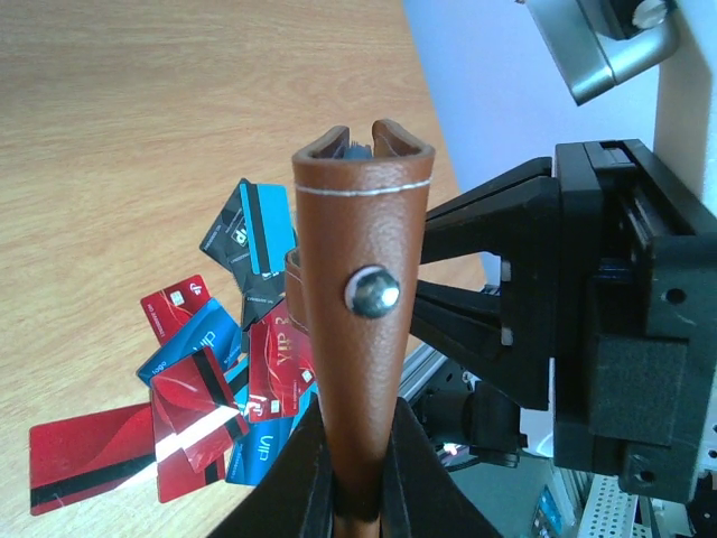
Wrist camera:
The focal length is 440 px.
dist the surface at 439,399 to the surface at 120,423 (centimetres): 35.0
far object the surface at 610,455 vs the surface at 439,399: surface at 439,399
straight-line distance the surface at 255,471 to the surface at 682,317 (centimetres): 37.1
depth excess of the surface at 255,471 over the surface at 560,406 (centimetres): 26.6
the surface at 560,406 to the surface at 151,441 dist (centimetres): 30.5
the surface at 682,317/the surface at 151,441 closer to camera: surface at 682,317
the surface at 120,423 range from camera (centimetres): 30.7
